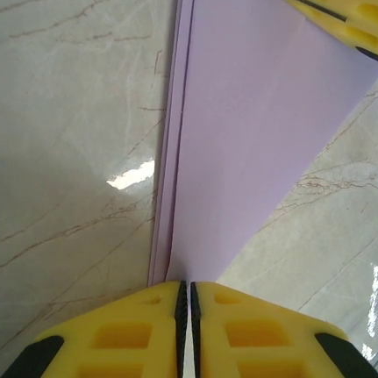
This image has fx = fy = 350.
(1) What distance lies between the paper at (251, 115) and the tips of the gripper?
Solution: about 5.3 centimetres
